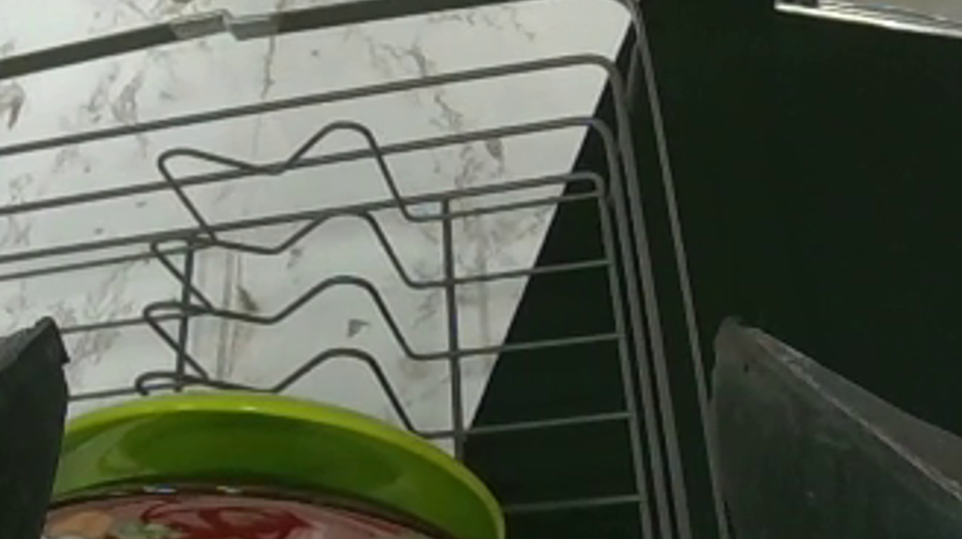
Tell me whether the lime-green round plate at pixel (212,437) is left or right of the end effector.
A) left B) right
A
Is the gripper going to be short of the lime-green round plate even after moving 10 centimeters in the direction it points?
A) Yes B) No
B
